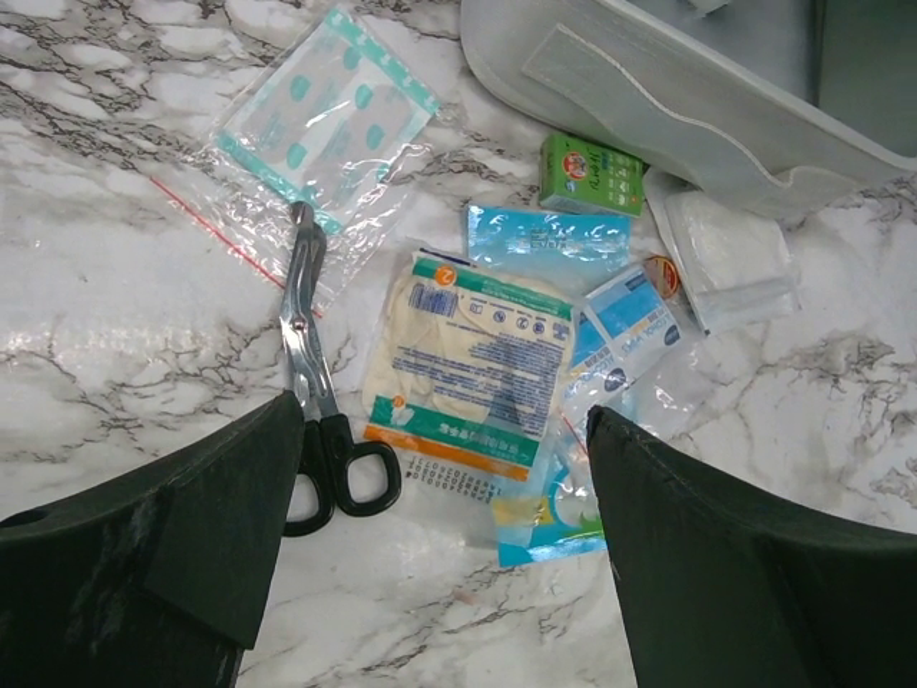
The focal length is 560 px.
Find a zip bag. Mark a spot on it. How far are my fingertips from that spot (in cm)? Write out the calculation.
Where the fingertips would meet: at (438, 421), depth ≈ 14.9 cm
Zip bag: at (327, 121), depth ≈ 25.8 cm
Forward = object depth − fingertip depth = 25.8 − 14.9 = 10.9 cm
Right of the fingertips ≈ -5.6 cm
Down from the fingertips ≈ -12.5 cm
Total distance = √(forward² + right² + down²) = √(10.9² + (-5.6)² + (-12.5)²) = 17.5 cm
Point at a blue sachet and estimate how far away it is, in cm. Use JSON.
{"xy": [545, 237], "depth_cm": 29.5}
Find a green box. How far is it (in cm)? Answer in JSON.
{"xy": [591, 175], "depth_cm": 29.6}
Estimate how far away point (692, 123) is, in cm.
25.6
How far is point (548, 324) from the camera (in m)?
0.266
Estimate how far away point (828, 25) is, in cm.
37.7
